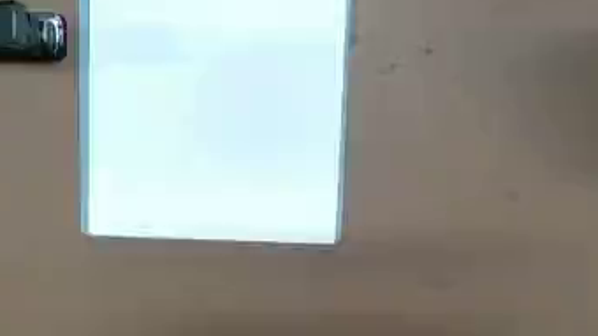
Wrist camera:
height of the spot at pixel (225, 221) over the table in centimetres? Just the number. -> 0.0
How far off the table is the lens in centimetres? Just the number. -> 56.8
